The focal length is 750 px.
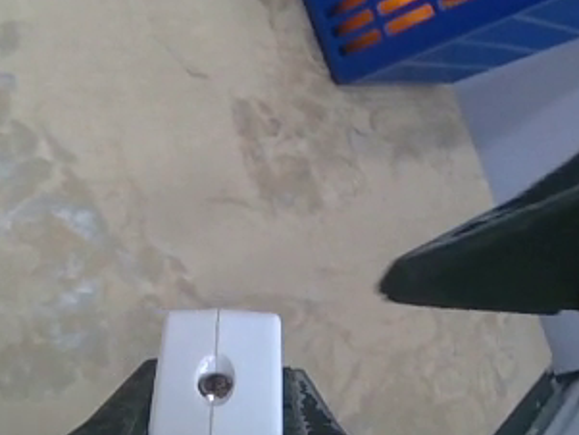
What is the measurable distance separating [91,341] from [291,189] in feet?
0.657

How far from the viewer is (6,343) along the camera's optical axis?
289 mm

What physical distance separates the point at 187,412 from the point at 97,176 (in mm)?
264

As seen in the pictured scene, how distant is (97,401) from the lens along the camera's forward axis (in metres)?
0.314

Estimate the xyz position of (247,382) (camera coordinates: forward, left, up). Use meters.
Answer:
(0.114, 0.007, -0.025)

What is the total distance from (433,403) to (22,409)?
0.339 metres

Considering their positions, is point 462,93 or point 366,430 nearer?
point 366,430

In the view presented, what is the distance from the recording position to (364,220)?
549 mm

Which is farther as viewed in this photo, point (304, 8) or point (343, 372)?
point (304, 8)

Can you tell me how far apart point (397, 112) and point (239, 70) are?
210 millimetres

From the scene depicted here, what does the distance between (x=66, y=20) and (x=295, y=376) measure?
29.4cm

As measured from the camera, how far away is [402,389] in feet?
1.692

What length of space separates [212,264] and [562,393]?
0.487m

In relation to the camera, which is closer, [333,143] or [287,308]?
[287,308]

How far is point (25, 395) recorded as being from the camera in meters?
0.288

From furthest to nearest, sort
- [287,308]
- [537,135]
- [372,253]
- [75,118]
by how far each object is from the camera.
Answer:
[537,135] → [372,253] → [287,308] → [75,118]

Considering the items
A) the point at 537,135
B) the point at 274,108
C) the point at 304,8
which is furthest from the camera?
the point at 537,135

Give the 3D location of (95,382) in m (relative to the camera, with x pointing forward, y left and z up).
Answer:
(0.316, 0.084, -0.071)

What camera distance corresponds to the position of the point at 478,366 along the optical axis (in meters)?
0.622

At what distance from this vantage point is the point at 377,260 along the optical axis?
0.545 m

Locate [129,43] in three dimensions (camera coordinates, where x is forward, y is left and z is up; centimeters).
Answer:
(40.7, 8.6, 9.4)

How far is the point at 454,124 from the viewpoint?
75.6 centimetres

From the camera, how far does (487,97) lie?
31.34 inches
